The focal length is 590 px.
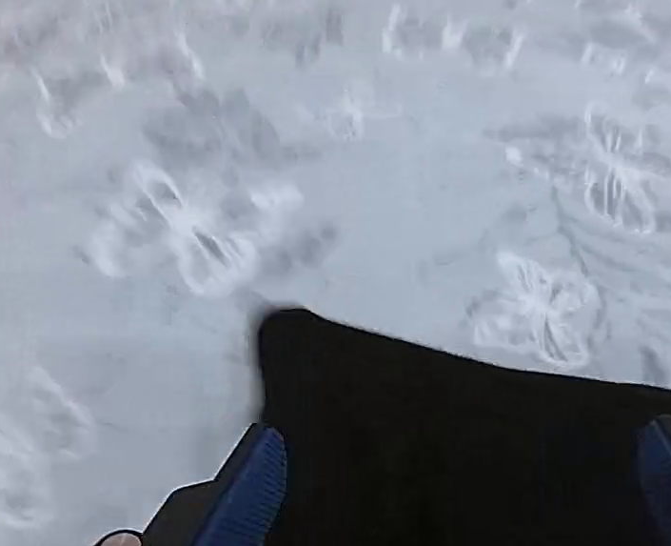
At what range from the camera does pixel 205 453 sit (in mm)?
229

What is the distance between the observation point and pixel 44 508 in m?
0.209

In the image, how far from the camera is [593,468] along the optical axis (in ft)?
0.643

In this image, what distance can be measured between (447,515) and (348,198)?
0.192 m

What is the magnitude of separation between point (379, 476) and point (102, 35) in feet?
1.596

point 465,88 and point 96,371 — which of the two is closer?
point 96,371

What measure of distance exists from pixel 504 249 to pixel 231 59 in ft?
0.932

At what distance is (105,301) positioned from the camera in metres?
0.284

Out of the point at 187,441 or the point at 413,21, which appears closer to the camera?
the point at 187,441

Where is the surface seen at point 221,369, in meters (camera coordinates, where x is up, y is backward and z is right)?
(-0.042, -0.257, -0.052)

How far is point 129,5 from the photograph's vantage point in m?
0.557

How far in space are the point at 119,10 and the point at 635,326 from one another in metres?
0.563

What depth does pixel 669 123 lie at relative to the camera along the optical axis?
400 mm

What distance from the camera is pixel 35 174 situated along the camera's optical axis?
1.172 feet

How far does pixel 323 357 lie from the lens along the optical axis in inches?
9.79

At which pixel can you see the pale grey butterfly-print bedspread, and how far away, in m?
[368,146], 0.368 m

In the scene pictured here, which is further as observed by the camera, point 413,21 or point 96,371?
point 413,21

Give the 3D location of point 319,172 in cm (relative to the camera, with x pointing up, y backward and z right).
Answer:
(6.0, -35.1, -1.1)
